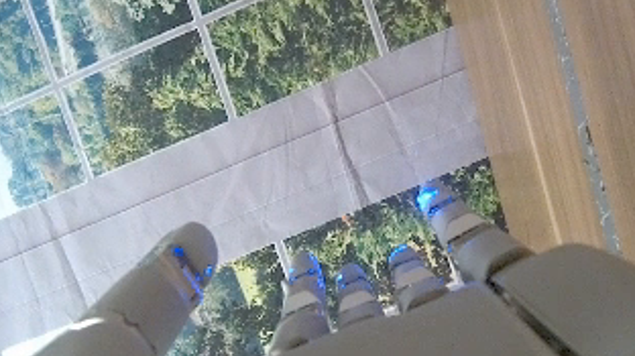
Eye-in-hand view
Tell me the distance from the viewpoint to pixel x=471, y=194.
About 0.544 m
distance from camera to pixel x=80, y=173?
About 0.601 m
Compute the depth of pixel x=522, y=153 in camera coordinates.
About 0.413 m
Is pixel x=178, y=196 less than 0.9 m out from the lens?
Yep
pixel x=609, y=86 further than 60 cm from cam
Nope
